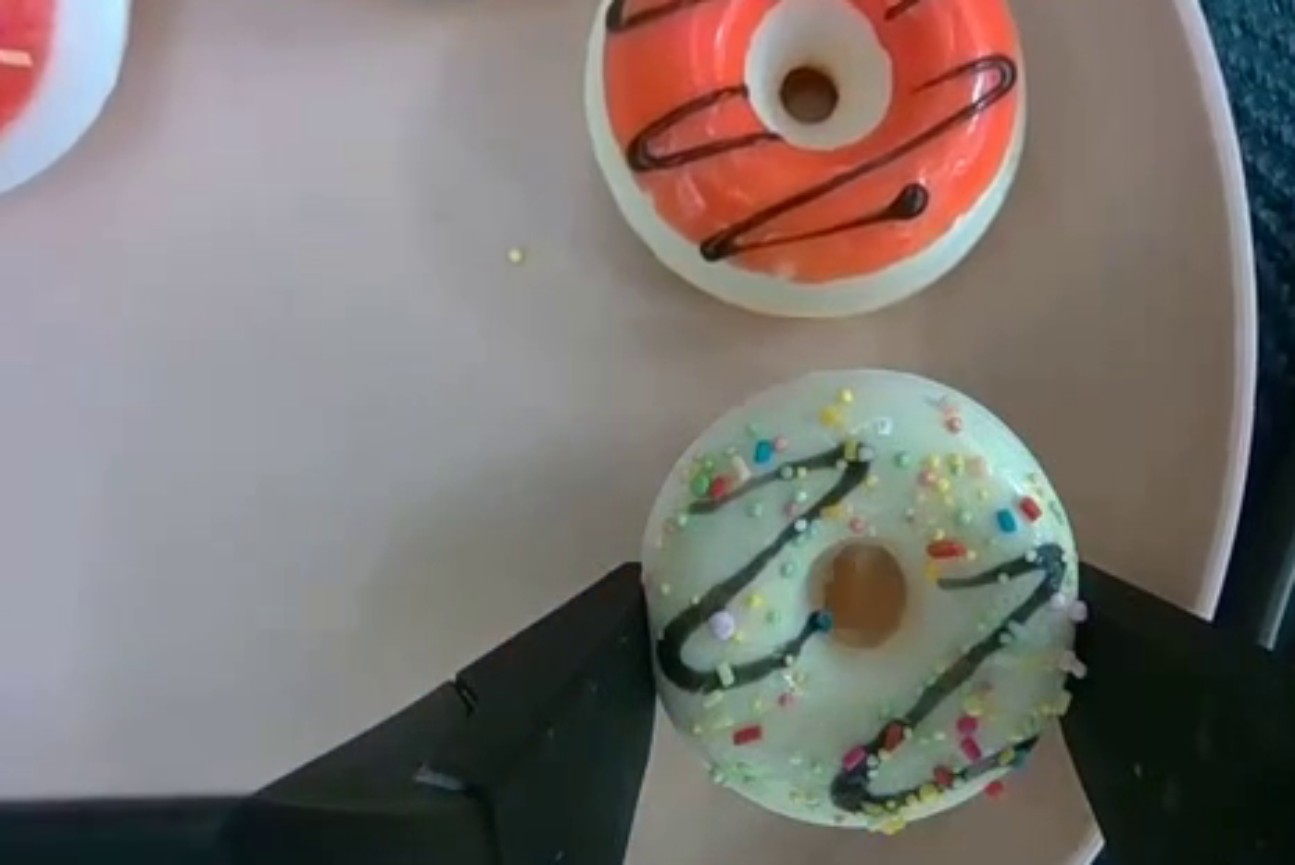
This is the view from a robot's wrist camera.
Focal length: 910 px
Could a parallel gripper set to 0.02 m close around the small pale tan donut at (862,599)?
no
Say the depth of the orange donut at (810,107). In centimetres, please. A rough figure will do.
10 cm
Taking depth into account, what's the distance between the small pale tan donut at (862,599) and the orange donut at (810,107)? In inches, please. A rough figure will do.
2 in
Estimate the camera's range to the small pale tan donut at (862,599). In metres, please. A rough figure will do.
0.10 m
